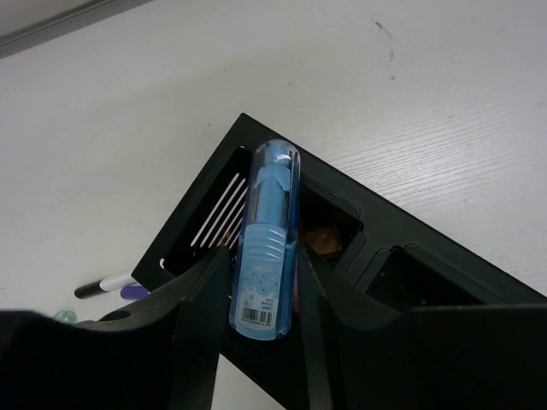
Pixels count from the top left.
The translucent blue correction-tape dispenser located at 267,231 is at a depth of 13.7 cm.
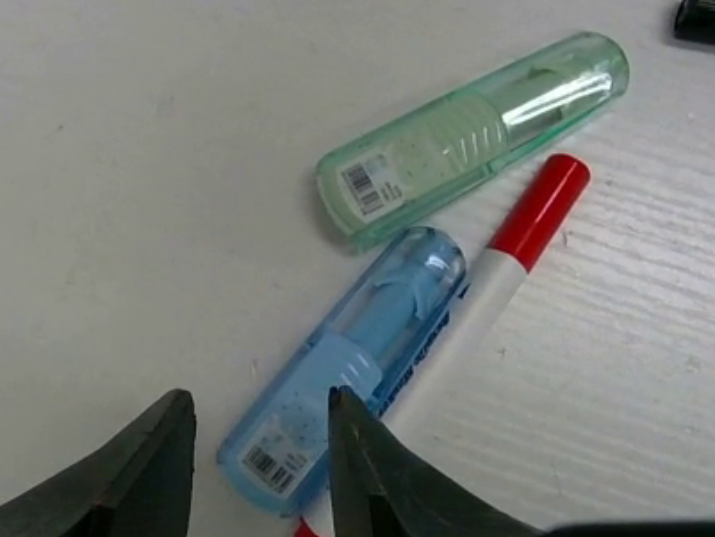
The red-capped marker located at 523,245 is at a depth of 19.4 cm.
